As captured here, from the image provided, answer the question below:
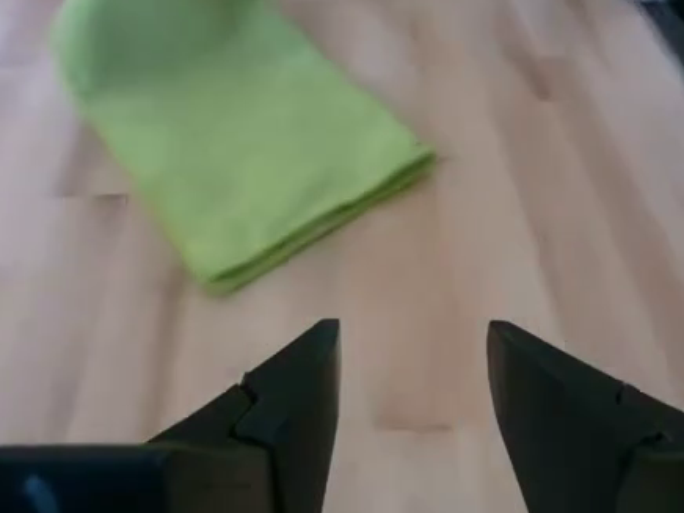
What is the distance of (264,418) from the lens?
0.214ft

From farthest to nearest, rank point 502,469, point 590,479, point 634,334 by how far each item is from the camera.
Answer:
point 634,334 → point 502,469 → point 590,479

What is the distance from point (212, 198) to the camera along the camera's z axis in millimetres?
288

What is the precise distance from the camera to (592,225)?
0.26 meters

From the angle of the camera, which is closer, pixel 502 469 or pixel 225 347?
pixel 502 469

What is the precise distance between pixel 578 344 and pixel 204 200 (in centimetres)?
20.7

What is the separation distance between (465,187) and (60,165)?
24.0 cm

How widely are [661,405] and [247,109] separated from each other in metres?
0.31

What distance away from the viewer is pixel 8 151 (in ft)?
1.05

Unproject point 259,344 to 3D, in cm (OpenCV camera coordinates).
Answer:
(-3.8, 4.0, 23.7)

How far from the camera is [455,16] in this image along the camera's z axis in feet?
1.25

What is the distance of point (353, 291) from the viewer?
250 mm

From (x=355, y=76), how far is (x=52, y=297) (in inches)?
8.92

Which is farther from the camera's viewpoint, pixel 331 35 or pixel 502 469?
pixel 331 35

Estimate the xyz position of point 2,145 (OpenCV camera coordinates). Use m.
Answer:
(-0.210, -0.069, 0.323)

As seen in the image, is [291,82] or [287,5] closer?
[291,82]

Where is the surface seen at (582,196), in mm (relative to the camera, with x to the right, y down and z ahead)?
(134, -33, 275)

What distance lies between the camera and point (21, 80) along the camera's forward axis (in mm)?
359

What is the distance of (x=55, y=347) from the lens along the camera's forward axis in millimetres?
242

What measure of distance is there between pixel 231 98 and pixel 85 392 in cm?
20.2

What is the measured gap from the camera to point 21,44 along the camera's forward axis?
38.4cm

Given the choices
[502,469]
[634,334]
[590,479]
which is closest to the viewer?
[590,479]

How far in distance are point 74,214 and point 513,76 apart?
0.941 ft
